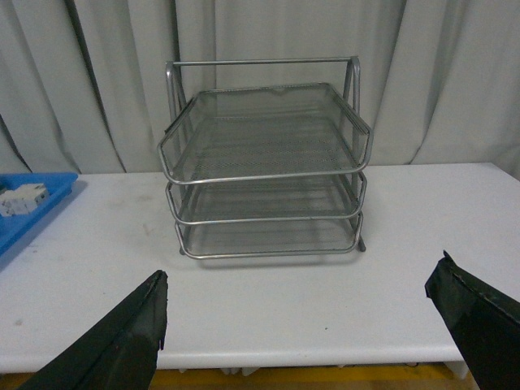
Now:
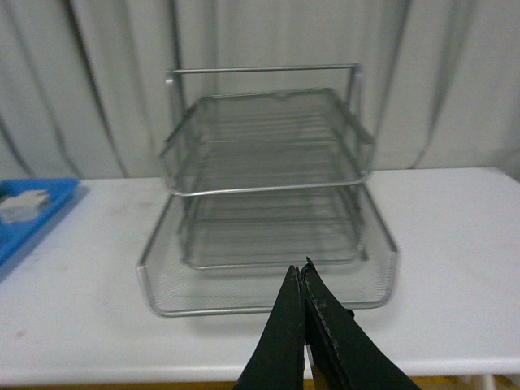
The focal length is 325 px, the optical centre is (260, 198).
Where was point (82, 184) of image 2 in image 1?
[80, 178]
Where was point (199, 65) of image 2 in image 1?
[198, 59]
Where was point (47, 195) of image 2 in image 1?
[45, 188]
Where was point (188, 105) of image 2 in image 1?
[186, 98]
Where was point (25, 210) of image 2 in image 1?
[23, 203]
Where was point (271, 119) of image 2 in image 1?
[270, 113]
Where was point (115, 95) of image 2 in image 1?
[114, 89]
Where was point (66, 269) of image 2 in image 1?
[64, 260]
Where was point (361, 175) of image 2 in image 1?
[358, 164]
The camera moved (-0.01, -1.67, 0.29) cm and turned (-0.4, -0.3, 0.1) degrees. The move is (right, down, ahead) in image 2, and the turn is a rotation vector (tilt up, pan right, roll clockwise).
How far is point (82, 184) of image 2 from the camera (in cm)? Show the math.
Match in image 1: (80, 178)
Lens distortion: small
Corrected for the turn = (80, 178) rotated by (0.4, 0.3, -0.1) degrees = (82, 176)
Disparity in y = 176 − 184 = -8 px, too small to triangulate
Depth by eye ≈ 75.0 cm
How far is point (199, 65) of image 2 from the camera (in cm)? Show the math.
Match in image 1: (198, 59)
Lens distortion: small
Corrected for the turn = (198, 59) rotated by (0.4, 0.3, -0.1) degrees = (199, 57)
Disparity in y = 57 − 65 = -8 px, too small to triangulate
Depth by eye ≈ 61.1 cm
